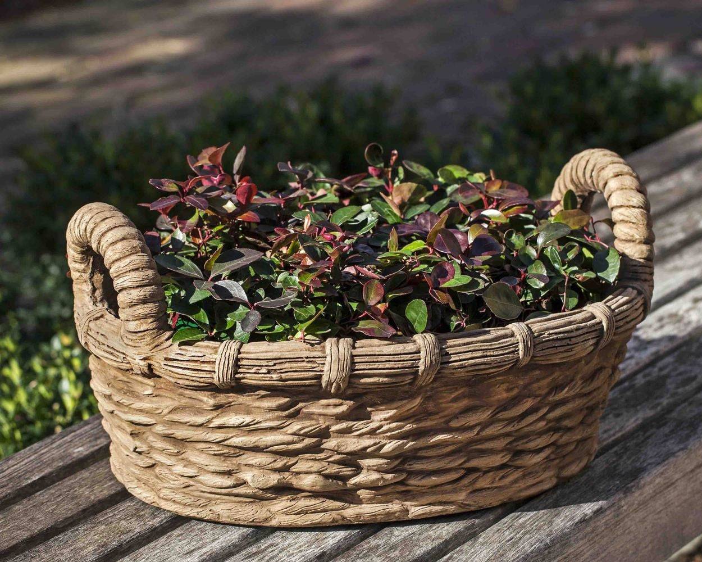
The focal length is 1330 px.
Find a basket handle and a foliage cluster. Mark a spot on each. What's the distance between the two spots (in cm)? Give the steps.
Basket handle: pixel (621, 210), depth ≈ 104.7 cm
Foliage cluster: pixel (365, 252), depth ≈ 101.6 cm
Offset in the image plane ≈ 20.5 cm
Depth offset = 104.7 − 101.6 = 3.1 cm
Distance = √(offset in the image plane² + depth offset²) = √(20.5² + 3.1²) = 20.7 cm
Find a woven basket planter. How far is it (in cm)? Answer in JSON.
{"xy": [350, 390], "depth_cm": 93.9}
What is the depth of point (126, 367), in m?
0.97
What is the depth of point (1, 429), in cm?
134.4
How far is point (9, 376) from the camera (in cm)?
142.7
